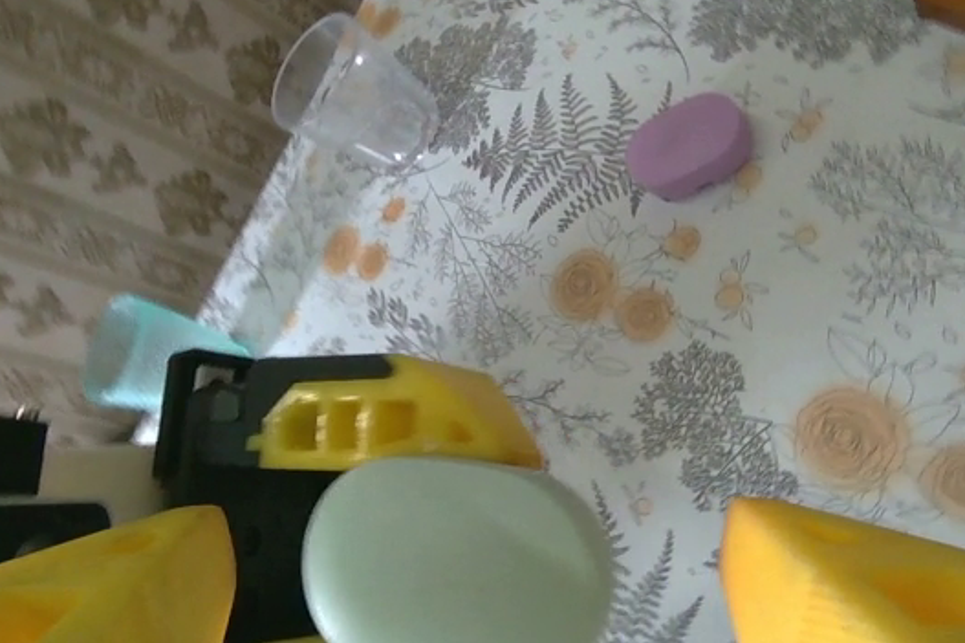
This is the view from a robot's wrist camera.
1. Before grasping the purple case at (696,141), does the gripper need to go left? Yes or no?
No.
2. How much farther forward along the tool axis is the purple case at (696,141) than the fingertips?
Along where the gripper points, the separation between its tips and the purple case at (696,141) is 0.261 m.
